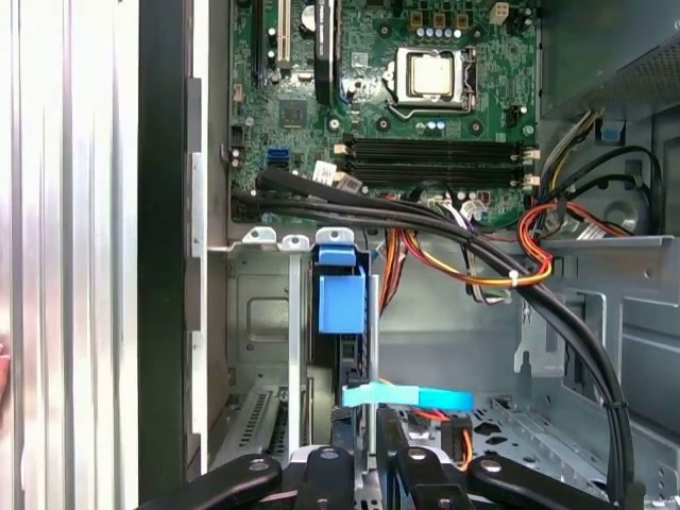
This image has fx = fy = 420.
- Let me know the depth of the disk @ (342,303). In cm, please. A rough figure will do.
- 19cm from the camera.
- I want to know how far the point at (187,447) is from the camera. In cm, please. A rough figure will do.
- Depth: 18cm.
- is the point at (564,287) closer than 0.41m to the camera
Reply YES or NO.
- YES.
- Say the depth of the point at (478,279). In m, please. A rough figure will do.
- Looks like 0.26m.
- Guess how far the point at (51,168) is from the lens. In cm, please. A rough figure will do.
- It's roughly 34cm from the lens.
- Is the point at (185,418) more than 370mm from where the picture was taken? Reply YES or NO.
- NO.
